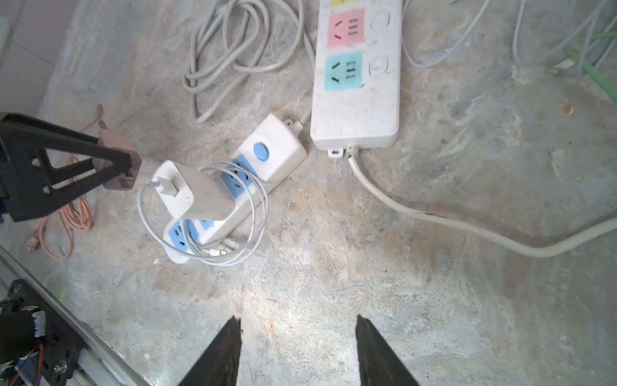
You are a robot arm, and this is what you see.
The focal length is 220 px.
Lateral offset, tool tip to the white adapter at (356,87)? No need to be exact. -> Maybe 6 cm to the right.
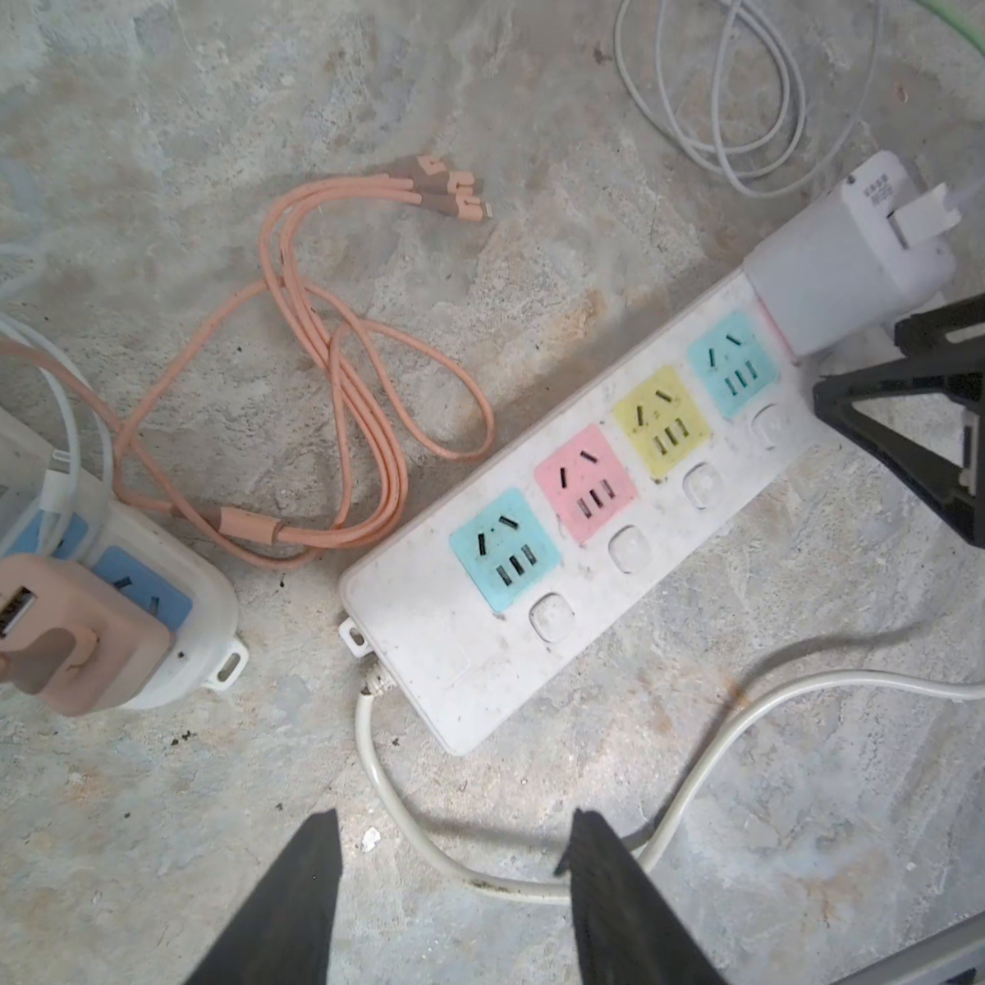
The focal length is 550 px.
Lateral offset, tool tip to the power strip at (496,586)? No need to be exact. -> Maybe 2 cm to the right.
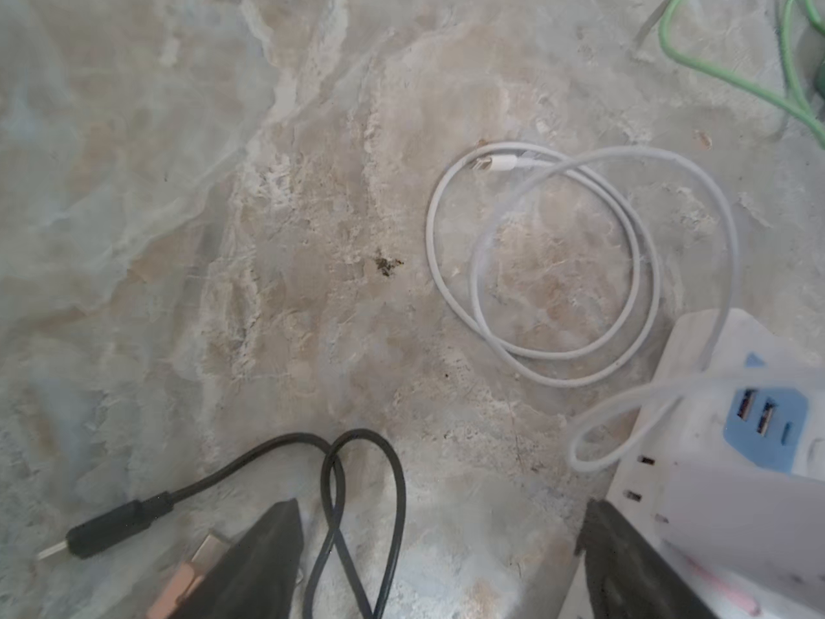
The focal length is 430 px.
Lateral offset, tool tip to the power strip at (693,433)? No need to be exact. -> Maybe 9 cm to the right.
